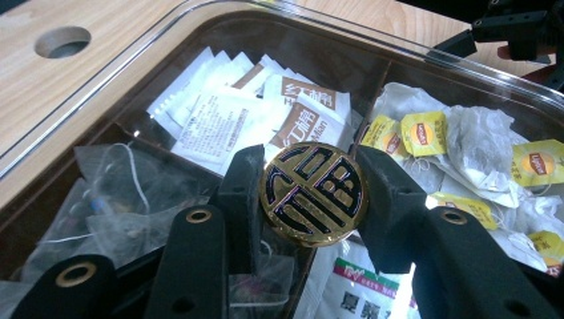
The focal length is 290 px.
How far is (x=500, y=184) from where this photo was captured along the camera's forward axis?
16.3cm

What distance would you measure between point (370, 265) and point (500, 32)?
0.227 meters

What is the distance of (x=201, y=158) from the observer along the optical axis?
0.576 feet

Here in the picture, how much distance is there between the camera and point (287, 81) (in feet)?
0.699

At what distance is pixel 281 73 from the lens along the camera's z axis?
0.754 feet

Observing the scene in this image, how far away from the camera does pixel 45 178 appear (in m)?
0.133

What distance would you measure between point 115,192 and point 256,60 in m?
0.145

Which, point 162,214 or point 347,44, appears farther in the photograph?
point 347,44

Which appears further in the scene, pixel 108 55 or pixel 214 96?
pixel 108 55

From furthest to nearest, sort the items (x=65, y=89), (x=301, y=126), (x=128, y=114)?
1. (x=65, y=89)
2. (x=301, y=126)
3. (x=128, y=114)

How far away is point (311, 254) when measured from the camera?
0.134 metres

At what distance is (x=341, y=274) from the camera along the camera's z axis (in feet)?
0.429

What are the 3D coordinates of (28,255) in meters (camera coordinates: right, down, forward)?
(-0.115, 0.044, 0.130)

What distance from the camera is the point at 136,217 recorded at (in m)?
0.138

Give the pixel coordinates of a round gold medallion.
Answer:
[313, 194]

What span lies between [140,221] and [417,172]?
0.520 ft

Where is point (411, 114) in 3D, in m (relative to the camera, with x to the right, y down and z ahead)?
(0.084, -0.029, 0.186)

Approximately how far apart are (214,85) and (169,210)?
0.101 metres
